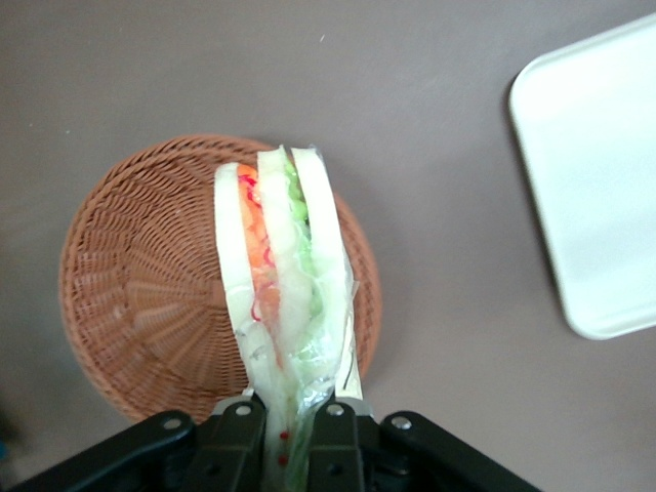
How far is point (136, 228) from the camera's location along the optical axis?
0.39m

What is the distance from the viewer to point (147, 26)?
0.37 m

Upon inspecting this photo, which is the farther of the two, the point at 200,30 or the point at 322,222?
the point at 200,30

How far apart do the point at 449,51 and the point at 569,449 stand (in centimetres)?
41.0

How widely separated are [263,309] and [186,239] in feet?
0.89

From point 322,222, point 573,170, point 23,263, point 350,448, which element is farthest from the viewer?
point 23,263

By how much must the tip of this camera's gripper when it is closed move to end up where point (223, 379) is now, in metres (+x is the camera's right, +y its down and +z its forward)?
(-0.097, 0.079, 0.241)

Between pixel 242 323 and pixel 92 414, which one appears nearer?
pixel 242 323

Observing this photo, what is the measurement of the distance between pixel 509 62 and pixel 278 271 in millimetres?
322

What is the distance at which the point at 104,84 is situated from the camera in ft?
1.25

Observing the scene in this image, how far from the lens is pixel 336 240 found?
6.17 inches

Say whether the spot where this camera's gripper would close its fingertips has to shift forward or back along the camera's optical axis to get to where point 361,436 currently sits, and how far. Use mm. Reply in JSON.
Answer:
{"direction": "back", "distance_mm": 53}

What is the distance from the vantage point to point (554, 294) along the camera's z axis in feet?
1.25

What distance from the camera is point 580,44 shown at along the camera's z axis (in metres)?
0.34

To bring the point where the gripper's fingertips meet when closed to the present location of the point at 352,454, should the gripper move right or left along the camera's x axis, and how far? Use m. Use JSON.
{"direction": "right", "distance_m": 0.017}

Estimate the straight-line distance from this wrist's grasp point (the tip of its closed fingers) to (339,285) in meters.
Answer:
0.05

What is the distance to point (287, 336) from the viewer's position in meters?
0.13

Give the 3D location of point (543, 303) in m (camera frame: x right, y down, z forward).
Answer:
(0.206, 0.051, 0.383)

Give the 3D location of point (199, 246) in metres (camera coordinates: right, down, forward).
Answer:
(-0.127, -0.005, 0.383)

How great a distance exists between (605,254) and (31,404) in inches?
24.42

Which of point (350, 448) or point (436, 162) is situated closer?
point (350, 448)

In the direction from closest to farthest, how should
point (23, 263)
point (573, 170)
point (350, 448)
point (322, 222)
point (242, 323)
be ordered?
point (350, 448)
point (242, 323)
point (322, 222)
point (573, 170)
point (23, 263)

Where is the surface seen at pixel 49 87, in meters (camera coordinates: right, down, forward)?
(-0.273, -0.159, 0.385)

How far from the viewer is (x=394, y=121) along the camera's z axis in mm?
366

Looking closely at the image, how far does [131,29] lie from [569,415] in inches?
22.44

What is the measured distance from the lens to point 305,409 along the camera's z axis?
0.393 ft

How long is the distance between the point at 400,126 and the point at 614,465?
15.97 inches
